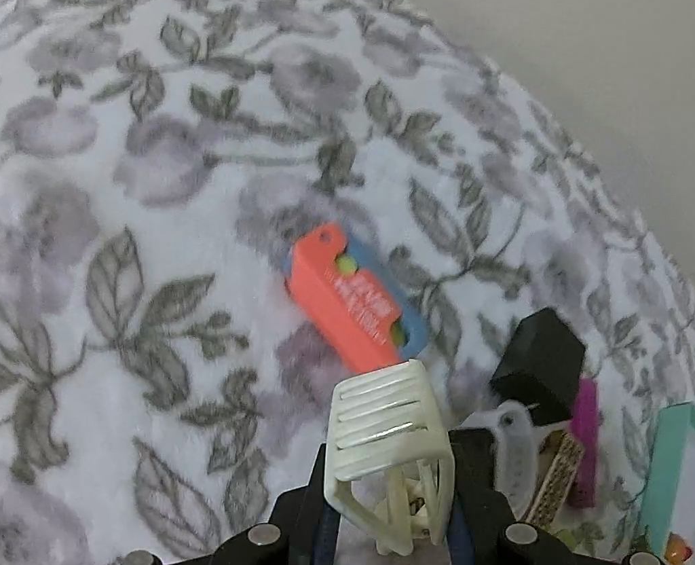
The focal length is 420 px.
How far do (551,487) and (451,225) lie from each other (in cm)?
15.4

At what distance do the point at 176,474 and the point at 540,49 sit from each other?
0.426 m

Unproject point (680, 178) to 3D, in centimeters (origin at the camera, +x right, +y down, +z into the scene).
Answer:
(32.4, -12.1, 31.1)

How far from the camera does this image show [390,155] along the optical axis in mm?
240

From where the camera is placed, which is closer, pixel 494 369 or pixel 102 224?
pixel 102 224

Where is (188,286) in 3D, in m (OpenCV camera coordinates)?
(-0.067, 0.000, 0.168)

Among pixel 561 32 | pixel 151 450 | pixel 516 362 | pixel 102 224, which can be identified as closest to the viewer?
pixel 151 450

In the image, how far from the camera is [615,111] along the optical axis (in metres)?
0.316

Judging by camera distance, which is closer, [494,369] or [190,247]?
[190,247]

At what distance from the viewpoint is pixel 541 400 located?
185 millimetres

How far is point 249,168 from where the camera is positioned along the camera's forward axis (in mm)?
202

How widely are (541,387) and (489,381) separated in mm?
29

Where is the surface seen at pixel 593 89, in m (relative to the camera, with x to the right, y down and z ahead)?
(0.224, -0.195, 0.318)

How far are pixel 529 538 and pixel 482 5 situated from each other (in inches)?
16.56

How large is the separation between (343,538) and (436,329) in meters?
0.109

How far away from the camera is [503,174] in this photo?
275mm

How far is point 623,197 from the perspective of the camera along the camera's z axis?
1.126ft

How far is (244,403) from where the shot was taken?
0.157m

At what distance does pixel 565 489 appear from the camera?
0.176 meters

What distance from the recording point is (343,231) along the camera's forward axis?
0.604ft

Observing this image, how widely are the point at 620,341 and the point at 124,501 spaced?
0.318 meters

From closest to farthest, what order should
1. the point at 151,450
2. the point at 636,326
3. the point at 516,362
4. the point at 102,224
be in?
the point at 151,450, the point at 102,224, the point at 516,362, the point at 636,326

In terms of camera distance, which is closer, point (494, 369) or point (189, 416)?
point (189, 416)
